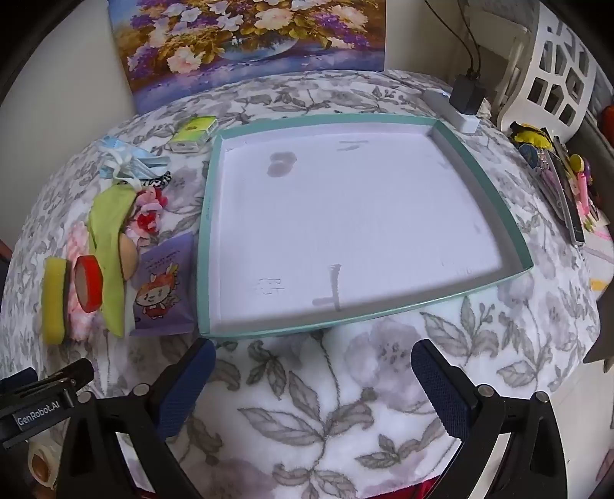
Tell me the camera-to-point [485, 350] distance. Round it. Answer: 15 centimetres
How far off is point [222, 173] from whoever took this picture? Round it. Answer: 23 centimetres
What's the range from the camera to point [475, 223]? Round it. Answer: 20 centimetres
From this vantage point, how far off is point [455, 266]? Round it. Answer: 18 centimetres
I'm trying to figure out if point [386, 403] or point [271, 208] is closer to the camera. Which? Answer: point [386, 403]
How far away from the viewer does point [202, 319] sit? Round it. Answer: 15 centimetres
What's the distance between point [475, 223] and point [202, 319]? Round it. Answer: 27 centimetres
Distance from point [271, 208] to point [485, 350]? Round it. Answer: 23 centimetres
